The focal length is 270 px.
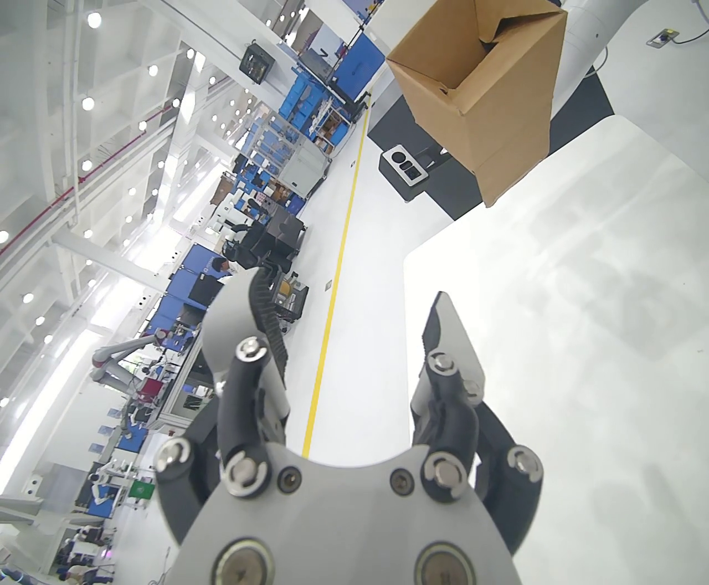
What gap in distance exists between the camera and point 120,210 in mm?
6732

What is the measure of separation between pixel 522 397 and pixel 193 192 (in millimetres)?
8823

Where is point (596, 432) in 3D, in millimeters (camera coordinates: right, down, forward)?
(329, 179, 322)

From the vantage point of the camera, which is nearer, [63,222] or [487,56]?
[487,56]

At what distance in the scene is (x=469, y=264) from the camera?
25.09 inches

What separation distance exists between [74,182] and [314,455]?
752.1cm

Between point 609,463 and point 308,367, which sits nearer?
point 609,463

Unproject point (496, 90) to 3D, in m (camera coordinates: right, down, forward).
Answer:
(0.093, -0.128, 0.156)

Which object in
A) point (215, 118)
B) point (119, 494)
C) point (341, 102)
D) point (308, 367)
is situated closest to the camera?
point (308, 367)

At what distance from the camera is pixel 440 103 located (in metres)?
0.17

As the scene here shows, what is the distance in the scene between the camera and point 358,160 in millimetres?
4635

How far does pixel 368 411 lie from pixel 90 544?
27.204 feet

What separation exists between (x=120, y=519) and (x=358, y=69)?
11723mm

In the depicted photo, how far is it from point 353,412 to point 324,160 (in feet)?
19.59

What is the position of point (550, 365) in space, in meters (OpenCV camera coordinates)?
(0.323, 0.109, 0.405)

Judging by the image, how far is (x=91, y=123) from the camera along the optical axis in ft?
17.94

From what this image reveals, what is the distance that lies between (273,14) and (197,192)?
15.736 ft

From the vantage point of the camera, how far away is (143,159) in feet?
21.77

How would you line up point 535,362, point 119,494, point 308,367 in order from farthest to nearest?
point 119,494 > point 308,367 > point 535,362

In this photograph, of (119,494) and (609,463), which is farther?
(119,494)

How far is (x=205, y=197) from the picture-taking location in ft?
24.10

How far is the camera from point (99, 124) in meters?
5.62

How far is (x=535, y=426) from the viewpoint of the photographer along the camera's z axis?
1.254 feet
